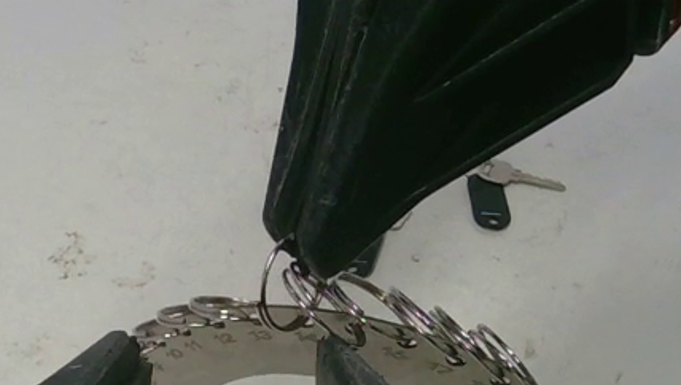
est. distance the spot at pixel (166, 147) to the spot at pixel (645, 334) (centimetres): 31.2
est. distance the spot at pixel (618, 172) to the spot at pixel (392, 334) (centimetres): 34.6
est. distance the spot at pixel (497, 169) to the spot at pixel (80, 198) (centimetres): 26.7
camera distance the spot at pixel (497, 169) minus the spot at pixel (645, 334) (centimetres): 8.5
farther-by the spot at pixel (618, 172) vs the spot at pixel (392, 334) (centimetres): 30.3
the spot at pixel (80, 198) camera depth (centimetres): 43.3
the spot at pixel (508, 248) vs the spot at pixel (166, 147) nearer camera: spot at pixel (508, 248)
